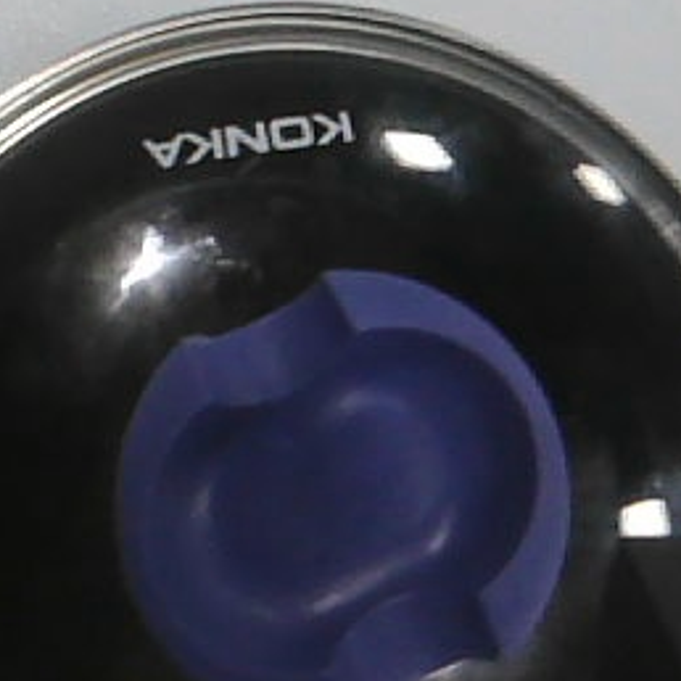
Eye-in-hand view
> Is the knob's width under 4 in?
Yes
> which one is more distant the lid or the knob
The lid
